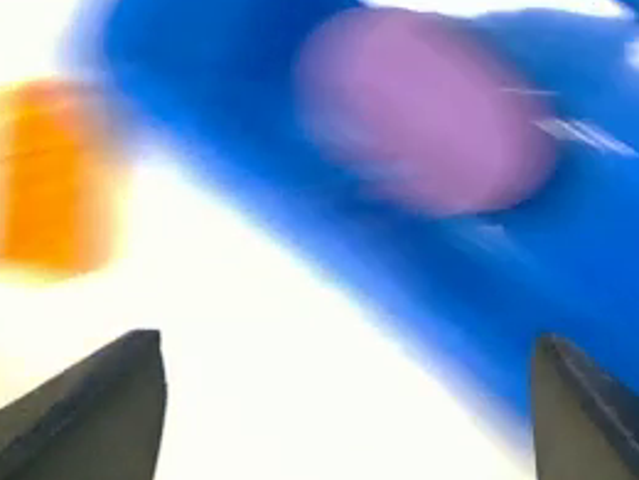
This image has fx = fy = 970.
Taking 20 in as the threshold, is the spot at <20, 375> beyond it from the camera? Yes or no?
No.
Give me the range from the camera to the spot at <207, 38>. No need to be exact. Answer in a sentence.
The spot at <207, 38> sits about 11 in away.
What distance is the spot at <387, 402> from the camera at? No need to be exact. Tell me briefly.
12 in.
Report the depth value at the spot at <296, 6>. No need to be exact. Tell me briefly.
Looks like 12 in.
